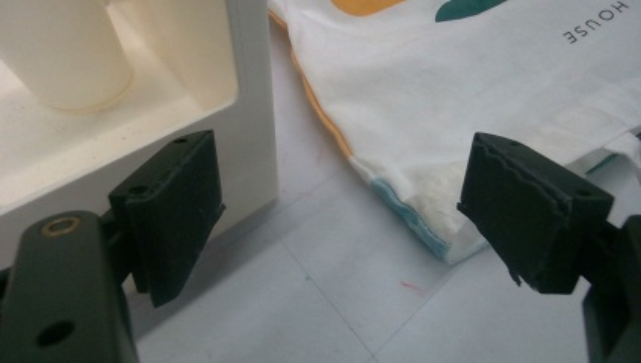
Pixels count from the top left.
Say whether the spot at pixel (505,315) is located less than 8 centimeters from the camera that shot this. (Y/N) N
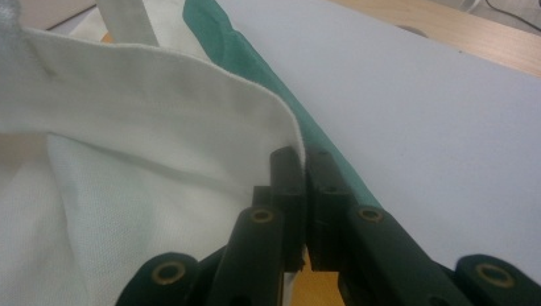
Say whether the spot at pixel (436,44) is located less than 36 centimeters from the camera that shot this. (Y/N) Y
